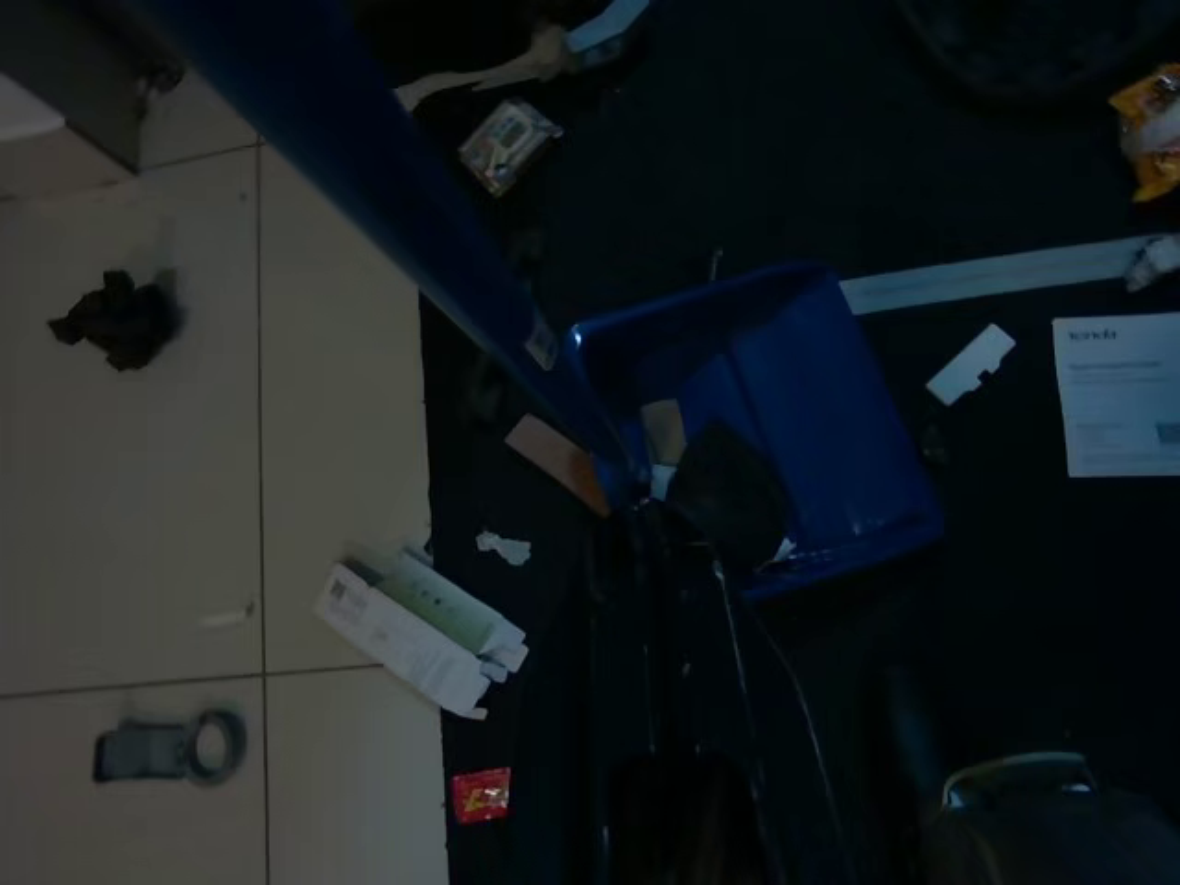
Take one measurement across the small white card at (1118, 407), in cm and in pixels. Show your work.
True size: about 13.1 cm
Edge pixels: (1116, 317), (1120, 474)
Size in the image = sqrt((1120 - 1116)^2 + (474 - 317)^2) = 157 px
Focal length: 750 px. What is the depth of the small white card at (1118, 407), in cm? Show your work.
Distance from the camera = focal length * true size / size in the image = 750 * 13.1 / 157 = 62.6 cm
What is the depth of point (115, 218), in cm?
85.8
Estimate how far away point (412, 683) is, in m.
0.687
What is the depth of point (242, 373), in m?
0.794
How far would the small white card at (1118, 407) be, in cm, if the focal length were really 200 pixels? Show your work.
Distance from the camera = focal length * true size / size in the image = 200 * 13.1 / 157 = 16.7 cm
